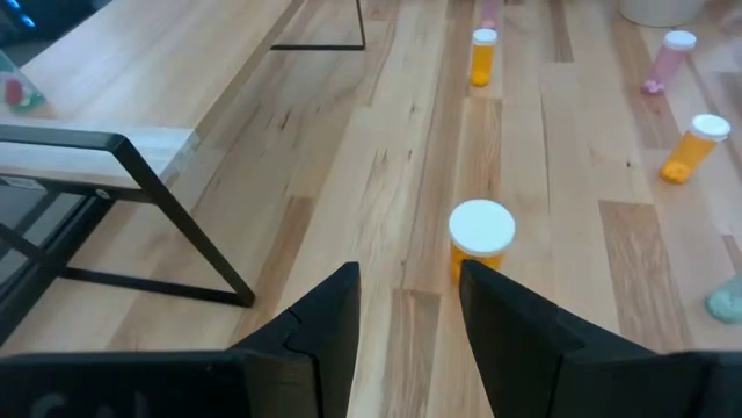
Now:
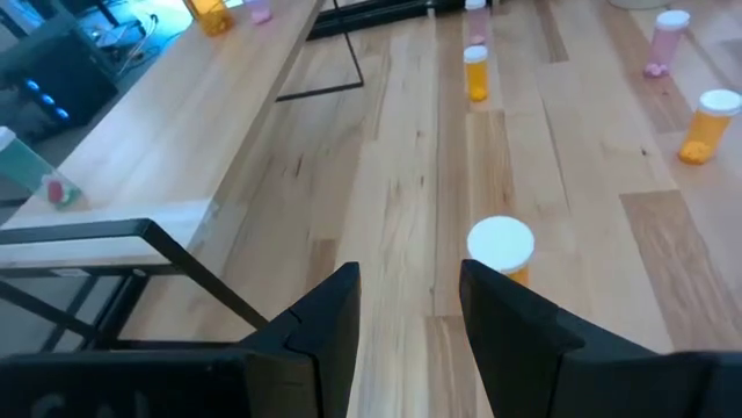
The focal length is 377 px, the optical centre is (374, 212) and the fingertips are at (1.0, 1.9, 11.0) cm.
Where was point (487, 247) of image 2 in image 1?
[468, 229]
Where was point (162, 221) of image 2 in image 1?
[136, 141]
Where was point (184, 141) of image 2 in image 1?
[169, 65]
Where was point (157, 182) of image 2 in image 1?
[133, 103]
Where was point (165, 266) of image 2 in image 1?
[133, 191]
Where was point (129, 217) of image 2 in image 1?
[99, 130]
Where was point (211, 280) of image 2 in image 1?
[182, 216]
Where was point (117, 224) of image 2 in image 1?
[86, 135]
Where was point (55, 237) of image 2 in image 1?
[11, 138]
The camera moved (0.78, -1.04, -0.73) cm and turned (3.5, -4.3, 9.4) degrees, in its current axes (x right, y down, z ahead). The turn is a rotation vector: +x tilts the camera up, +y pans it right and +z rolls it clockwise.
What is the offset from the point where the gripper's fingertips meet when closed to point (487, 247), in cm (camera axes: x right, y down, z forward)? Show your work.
In image 1: (468, 229)
Lens distortion: small
Without the rotation = (468, 229) rotated by (-3.5, 4.3, -9.4) degrees = (502, 234)
Disparity in x = 502 - 487 = 15 px
Pixels from centre = 502 - 374 = 128 px
Depth = (focal length * move right - pixels from centre * move ahead) / disparity = (377 * 0.78 - 128 * (-0.73)) / 15 = (294.06 - (-93.44)) / 15 = 387.5 / 15 = 25.8 cm
Right of the camera = (x - centre x) * depth / focal length = (487 - 374) * 25.8 / 377 = 7.7 cm
Down from the camera = (y - centre y) * depth / focal length = (247 - 212) * 25.8 / 377 = 2.4 cm
Offset = (right, down, depth) - fingertips = (7.7, 2.4, 25.8) - (1.0, 1.9, 11.0) = (6.7, 0.5, 14.8) cm
Is that point where the fingertips would close? no
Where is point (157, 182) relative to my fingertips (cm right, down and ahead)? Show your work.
In image 1: (133, 103)
Lens distortion: small, but the shift is too small to rely on once the turn is undone
Depth by eye ~ 27.5 cm
Right of the camera ~ -16.1 cm
Down from the camera ~ -2.2 cm
Offset = (right, down, depth) - fingertips = (-16.1, -2.2, 27.5) - (1.0, 1.9, 11.0) = (-17.1, -4.1, 16.5) cm
Is that point where the fingertips would close? no
